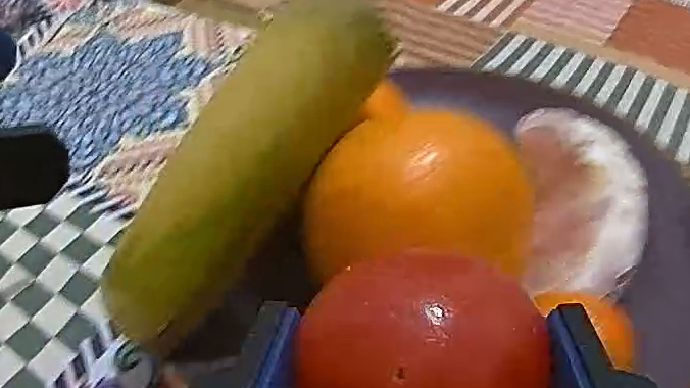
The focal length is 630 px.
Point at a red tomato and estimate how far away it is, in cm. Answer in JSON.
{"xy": [422, 354], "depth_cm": 9.7}
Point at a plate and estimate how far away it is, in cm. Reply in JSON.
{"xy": [677, 290], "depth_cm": 19.0}
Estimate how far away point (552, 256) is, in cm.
19.4
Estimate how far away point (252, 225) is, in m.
0.162
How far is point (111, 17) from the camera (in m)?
0.382
